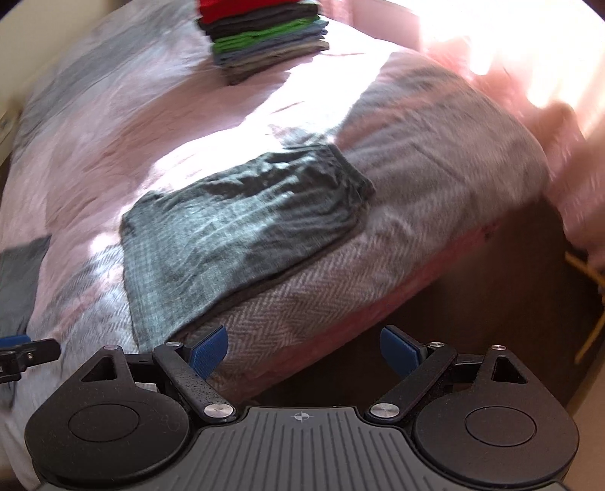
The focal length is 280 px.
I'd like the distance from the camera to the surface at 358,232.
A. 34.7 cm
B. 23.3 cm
A
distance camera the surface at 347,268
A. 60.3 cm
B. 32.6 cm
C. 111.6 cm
B
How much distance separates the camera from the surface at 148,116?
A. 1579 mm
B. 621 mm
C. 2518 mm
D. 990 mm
B
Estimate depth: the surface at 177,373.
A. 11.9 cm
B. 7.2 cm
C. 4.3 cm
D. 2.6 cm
B
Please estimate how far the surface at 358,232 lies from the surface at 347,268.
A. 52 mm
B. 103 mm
A
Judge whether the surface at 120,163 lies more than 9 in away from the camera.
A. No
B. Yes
B
